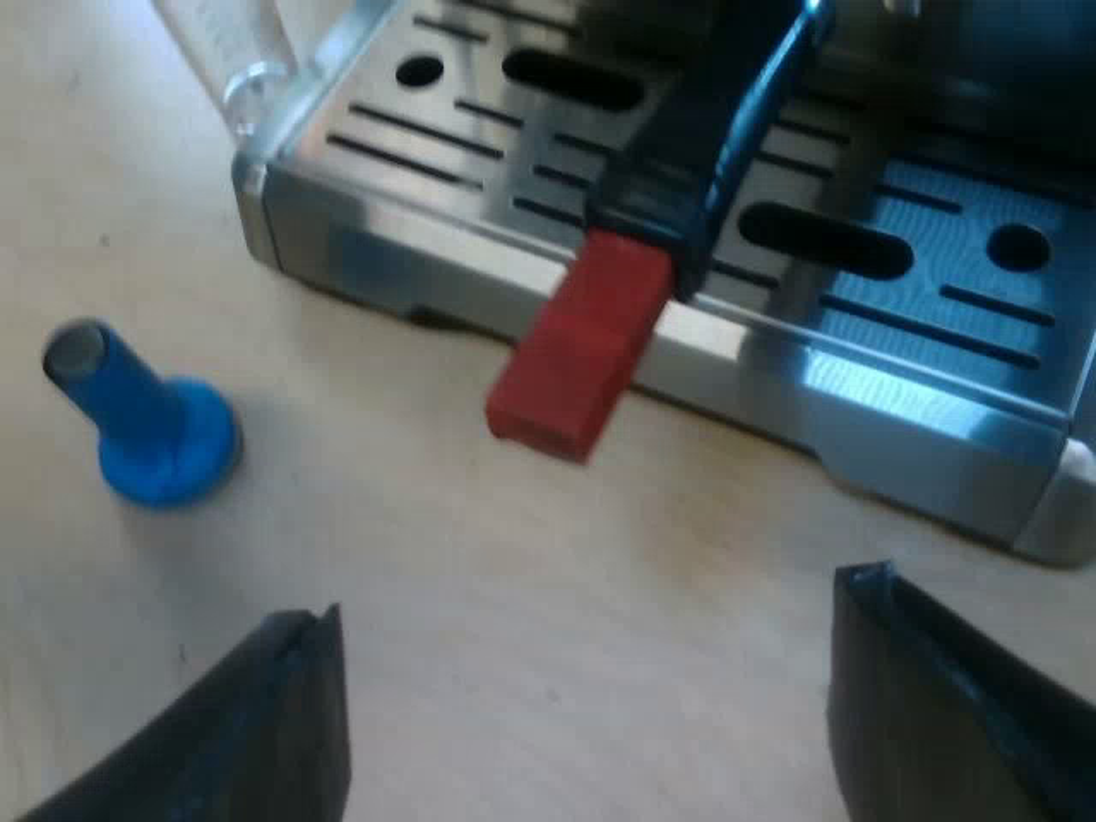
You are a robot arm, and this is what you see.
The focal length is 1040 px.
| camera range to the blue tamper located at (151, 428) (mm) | 366 |
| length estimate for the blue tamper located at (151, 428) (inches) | 2.9 |
